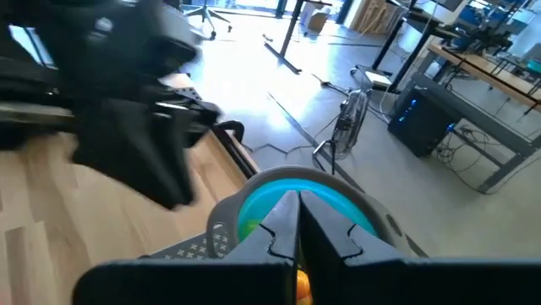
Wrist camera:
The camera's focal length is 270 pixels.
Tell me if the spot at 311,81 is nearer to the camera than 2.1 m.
nope

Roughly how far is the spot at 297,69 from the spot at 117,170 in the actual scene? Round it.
~3.3 m

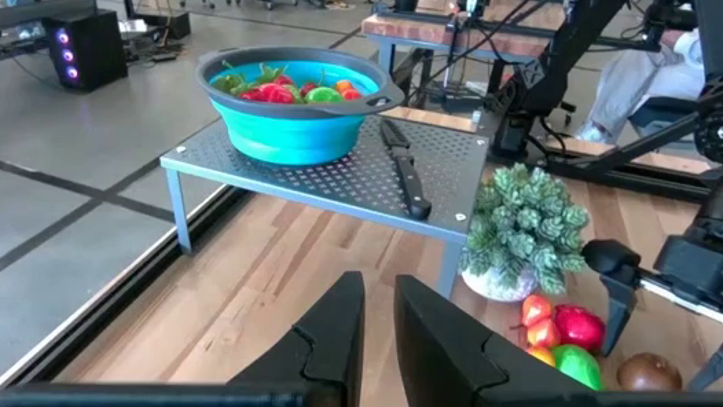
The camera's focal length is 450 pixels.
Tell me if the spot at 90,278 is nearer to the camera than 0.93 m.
nope

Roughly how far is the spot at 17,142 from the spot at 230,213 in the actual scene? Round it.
~2.7 m

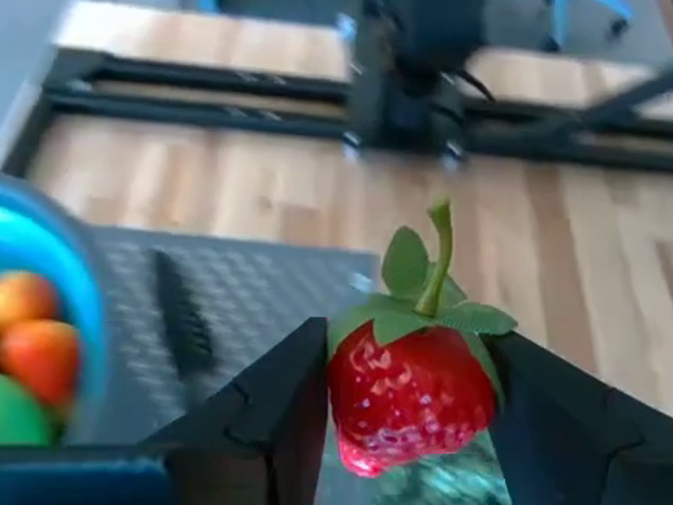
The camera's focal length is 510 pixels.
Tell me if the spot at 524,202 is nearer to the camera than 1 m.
yep

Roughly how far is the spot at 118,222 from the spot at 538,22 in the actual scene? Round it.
~2.0 m

